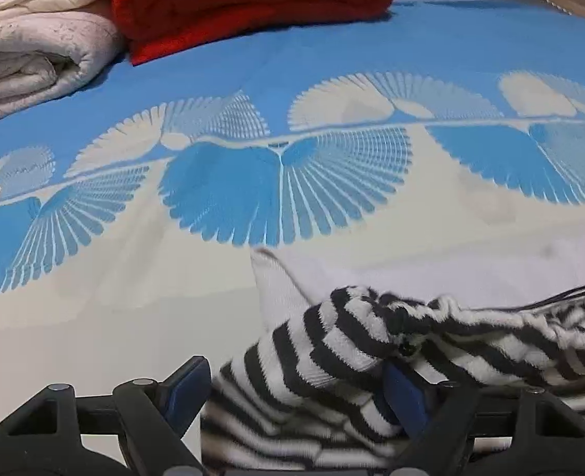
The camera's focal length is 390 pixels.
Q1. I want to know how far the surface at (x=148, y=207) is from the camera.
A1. 33.2 centimetres

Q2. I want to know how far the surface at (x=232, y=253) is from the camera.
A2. 27.8 centimetres

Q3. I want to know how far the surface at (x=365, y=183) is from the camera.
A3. 31.8 centimetres

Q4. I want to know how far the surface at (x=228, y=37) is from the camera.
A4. 69.7 centimetres

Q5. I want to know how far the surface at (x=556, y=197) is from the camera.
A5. 28.0 centimetres

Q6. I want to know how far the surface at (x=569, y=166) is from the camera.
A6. 31.2 centimetres

